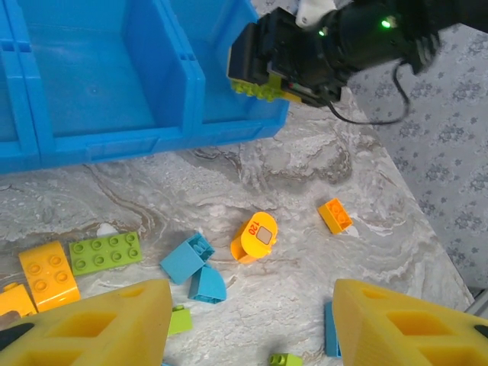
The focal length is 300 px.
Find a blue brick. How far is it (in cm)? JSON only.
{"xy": [191, 255], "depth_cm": 30.7}
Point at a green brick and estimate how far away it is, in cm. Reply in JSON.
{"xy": [97, 255], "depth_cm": 29.1}
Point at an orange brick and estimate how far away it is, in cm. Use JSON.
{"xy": [51, 281], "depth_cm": 25.6}
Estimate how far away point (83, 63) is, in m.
0.390
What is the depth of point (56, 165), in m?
0.295
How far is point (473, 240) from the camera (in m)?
0.611
